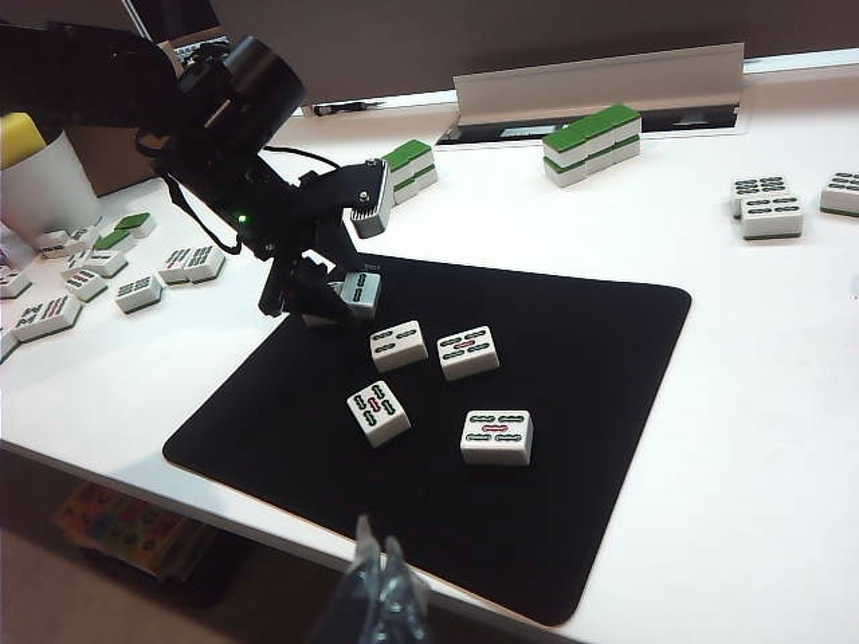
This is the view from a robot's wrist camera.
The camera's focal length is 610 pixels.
How far must the fingertips go to be at the white tile at x=377, y=409? No need to be exact.
Measured from the fingertips, the white tile at x=377, y=409 is 355 millimetres away.

